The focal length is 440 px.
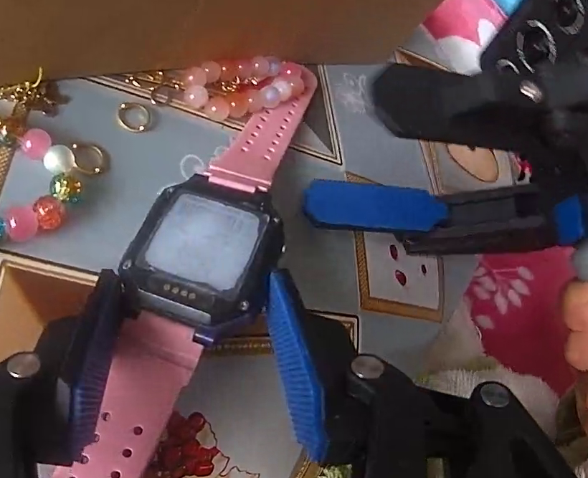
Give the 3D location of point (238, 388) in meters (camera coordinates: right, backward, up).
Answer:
(-0.016, -0.133, -0.047)

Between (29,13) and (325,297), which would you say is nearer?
(29,13)

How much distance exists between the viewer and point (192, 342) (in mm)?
110

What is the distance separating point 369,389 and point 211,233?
0.062 meters

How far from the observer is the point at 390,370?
0.279 feet

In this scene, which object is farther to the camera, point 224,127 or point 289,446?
point 224,127

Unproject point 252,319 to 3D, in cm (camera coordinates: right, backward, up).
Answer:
(-1.1, -11.8, -2.2)

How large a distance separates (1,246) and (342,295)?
122 millimetres

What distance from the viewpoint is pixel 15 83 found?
119 mm

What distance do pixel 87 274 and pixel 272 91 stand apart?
0.369 feet

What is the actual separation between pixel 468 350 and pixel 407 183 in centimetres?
13.6

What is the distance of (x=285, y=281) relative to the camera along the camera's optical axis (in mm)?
117

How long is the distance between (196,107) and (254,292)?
0.087 meters

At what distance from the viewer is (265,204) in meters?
0.130

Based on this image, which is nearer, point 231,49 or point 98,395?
point 98,395

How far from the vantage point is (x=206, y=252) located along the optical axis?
11.6cm

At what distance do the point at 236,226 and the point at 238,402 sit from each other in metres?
0.056

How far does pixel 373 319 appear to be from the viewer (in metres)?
0.179

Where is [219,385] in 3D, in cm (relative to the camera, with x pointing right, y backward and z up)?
(-2.1, -12.9, -4.5)

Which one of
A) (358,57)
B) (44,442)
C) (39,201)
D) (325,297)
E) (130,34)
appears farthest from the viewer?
(358,57)

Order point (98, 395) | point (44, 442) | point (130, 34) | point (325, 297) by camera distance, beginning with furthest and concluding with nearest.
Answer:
point (325, 297) → point (130, 34) → point (98, 395) → point (44, 442)

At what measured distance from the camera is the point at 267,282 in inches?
4.76

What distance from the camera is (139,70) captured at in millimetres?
154
